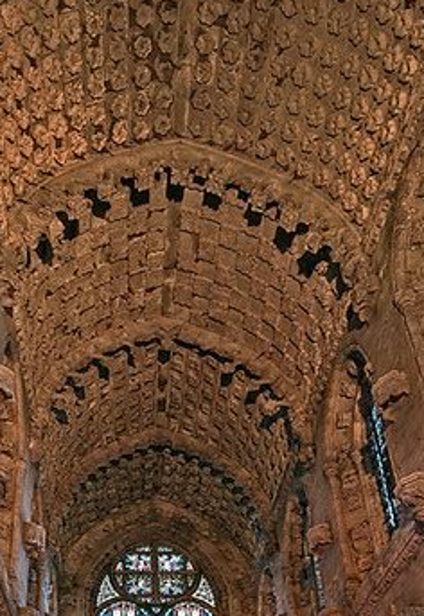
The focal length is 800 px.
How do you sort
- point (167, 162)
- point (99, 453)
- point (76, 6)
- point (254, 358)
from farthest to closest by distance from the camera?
point (99, 453)
point (254, 358)
point (167, 162)
point (76, 6)

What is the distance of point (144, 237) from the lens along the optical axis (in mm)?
14146

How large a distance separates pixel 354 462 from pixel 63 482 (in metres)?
7.43

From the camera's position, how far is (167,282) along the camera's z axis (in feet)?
49.6

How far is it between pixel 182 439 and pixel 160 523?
13.7 feet

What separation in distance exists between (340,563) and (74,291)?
6345 millimetres

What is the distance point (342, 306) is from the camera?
12.8 metres

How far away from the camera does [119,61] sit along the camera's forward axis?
12.0 meters

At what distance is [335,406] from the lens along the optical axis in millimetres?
13260

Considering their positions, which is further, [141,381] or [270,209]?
[141,381]

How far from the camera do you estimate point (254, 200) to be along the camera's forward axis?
1323 centimetres

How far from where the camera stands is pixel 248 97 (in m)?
12.7

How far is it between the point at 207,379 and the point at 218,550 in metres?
7.26

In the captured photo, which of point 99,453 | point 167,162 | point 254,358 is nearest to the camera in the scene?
point 167,162

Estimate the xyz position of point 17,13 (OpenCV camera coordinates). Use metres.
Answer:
(-2.47, -3.69, 10.47)

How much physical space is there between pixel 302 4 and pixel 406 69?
1.76 meters

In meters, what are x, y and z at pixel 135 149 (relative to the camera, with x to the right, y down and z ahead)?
(-1.23, -2.49, 13.08)

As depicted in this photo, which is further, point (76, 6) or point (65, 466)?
point (65, 466)

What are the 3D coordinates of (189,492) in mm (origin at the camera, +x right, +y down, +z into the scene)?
(-586, 4915, 20856)

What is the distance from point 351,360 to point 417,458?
3137mm

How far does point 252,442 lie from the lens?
17.1 metres

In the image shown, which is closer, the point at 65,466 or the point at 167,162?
the point at 167,162

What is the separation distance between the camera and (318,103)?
12.1 metres
